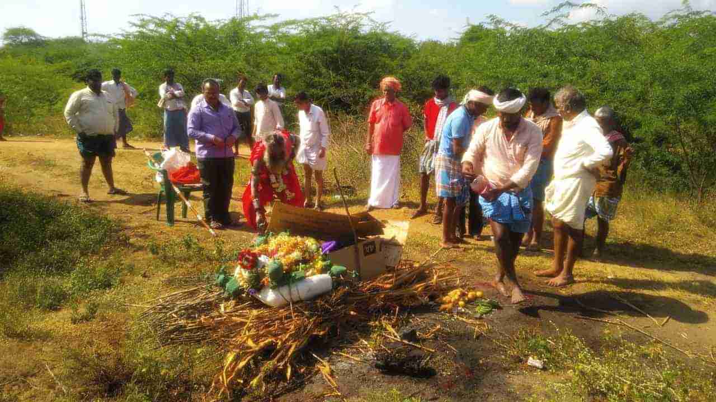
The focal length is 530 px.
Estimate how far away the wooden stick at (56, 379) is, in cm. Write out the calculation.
Opposite edges: (44, 364), (67, 394)
Real size ≈ 25.6 cm
Size in pixels = √((67 − 44)² + (394 − 364)²) = 38 px
Depth = focal length × real size ÷ size in pixels = 530 × 25.6 ÷ 38 = 357.1 cm
